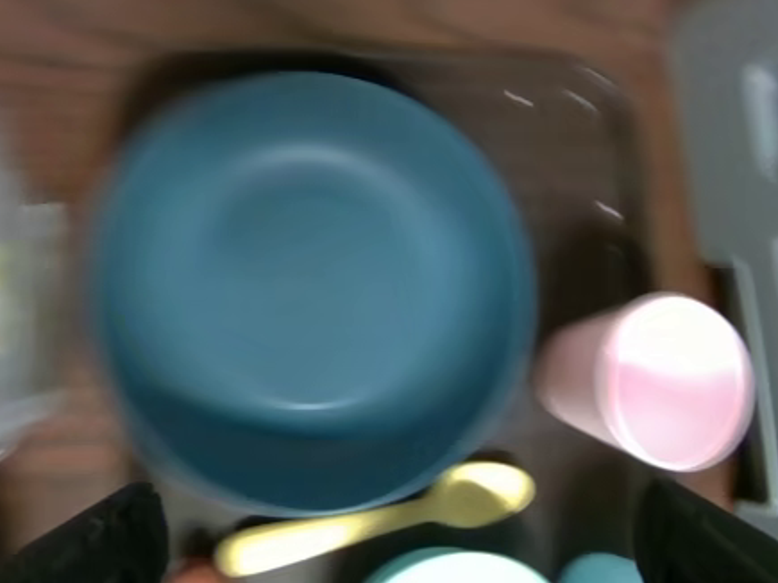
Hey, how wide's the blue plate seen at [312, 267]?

20.2 cm.

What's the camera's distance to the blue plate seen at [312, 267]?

31.0 cm.

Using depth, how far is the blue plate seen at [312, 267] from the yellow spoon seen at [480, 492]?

15.0 cm.

